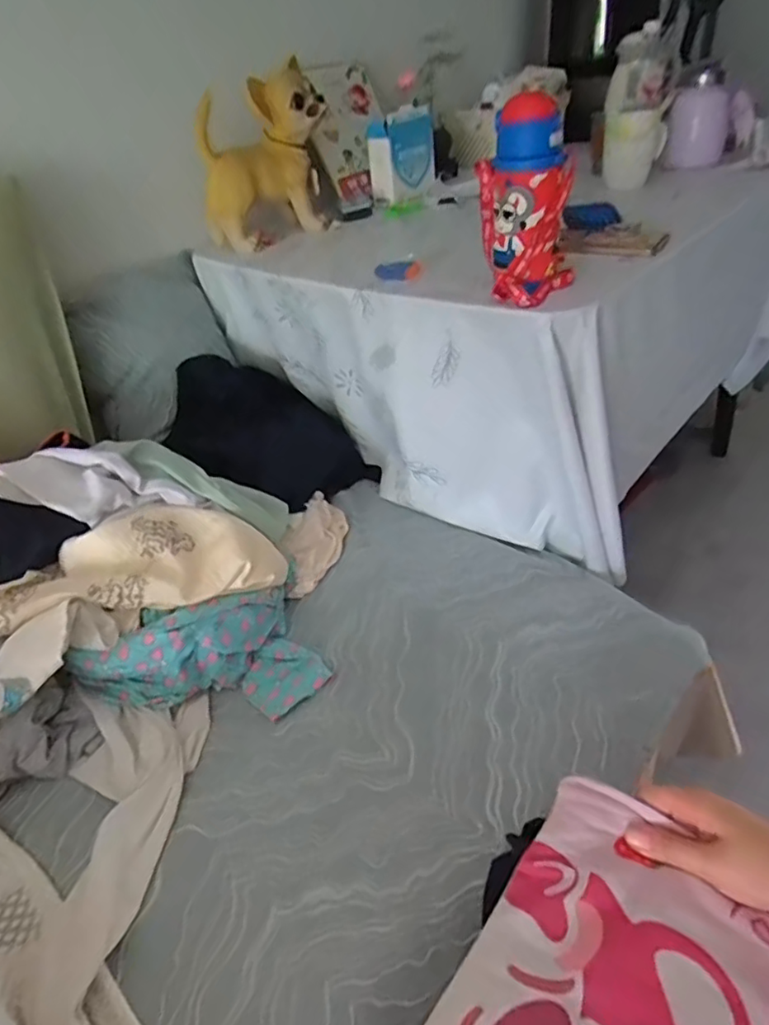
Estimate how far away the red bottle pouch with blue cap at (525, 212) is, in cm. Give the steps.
Edge pixels: (517, 94), (537, 306)
Actual size: about 22.8 cm
Size in the image = sqrt((537 - 517)^2 + (306 - 94)^2) = 213 px
Focal length: about 590 px
Distance = focal length * actual size / size in the image = 590 * 22.8 / 213 = 63.2 cm
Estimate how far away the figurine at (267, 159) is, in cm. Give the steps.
Edge pixels: (252, 76), (252, 253)
Actual size: about 29.6 cm
Size in the image = 253 - 76 = 177 px
Distance = focal length * actual size / size in the image = 590 * 29.6 / 177 = 98.7 cm
